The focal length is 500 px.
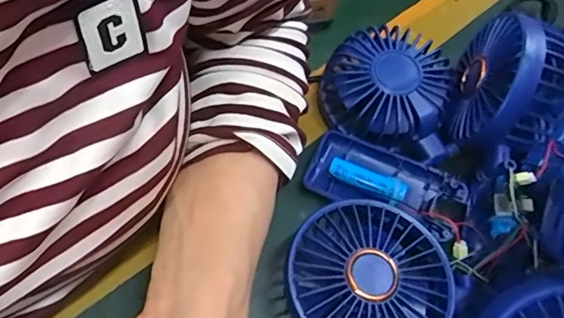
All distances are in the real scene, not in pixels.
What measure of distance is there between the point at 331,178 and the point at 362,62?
0.078 metres

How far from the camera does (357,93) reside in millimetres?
332

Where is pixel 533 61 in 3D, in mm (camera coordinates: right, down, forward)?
(142, -57, 301)

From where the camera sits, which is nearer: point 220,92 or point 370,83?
point 220,92

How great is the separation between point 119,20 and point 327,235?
0.164 m

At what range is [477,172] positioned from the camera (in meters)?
0.331

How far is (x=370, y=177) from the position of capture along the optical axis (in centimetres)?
32.1

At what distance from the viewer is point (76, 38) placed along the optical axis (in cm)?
15.9

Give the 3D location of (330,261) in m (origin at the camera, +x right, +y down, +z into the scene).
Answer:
(0.024, 0.053, 0.270)

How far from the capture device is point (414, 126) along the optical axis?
32.5cm

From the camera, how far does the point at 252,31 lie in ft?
0.925

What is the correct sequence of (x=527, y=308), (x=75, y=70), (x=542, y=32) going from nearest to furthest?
(x=75, y=70) → (x=527, y=308) → (x=542, y=32)

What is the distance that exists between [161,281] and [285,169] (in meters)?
0.088

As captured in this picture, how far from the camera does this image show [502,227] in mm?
323

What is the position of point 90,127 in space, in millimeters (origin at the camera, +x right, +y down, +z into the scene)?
(-72, -12, 179)

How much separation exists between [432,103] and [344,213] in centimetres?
9.8

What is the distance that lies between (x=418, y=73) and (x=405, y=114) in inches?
1.21

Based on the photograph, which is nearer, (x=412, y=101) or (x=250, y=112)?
(x=250, y=112)

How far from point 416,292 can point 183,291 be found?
5.07 inches

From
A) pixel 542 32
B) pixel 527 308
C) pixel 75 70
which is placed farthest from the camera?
pixel 542 32

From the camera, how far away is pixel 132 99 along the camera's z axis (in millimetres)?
182

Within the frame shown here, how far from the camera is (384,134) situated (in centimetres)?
33.1

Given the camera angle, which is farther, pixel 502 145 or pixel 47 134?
pixel 502 145
